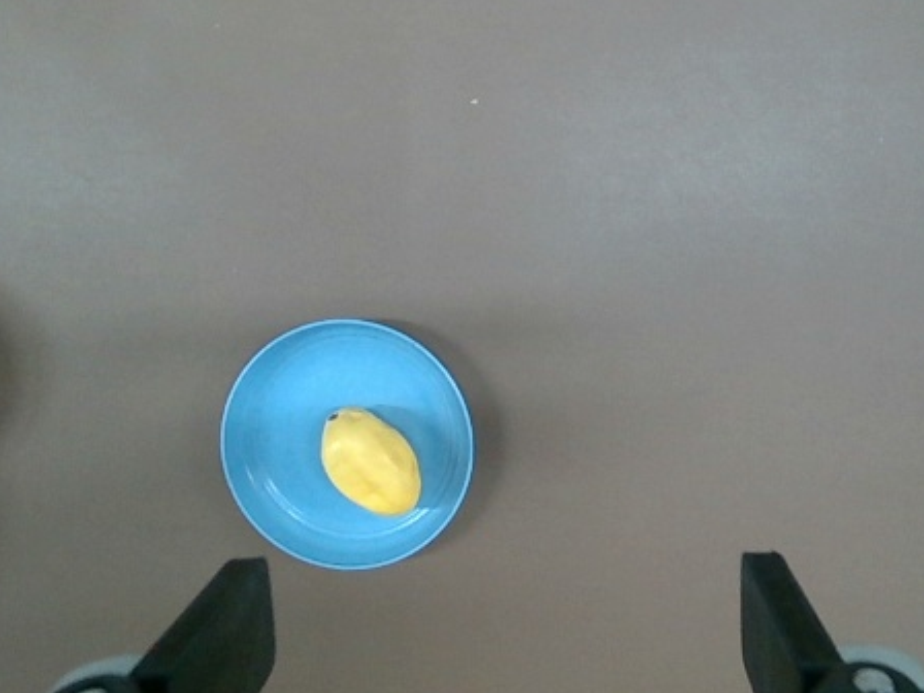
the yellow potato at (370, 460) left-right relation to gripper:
left
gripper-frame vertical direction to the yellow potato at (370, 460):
down
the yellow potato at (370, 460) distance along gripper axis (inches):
16.2
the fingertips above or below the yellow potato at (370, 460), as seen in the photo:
below
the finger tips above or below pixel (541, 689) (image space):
above
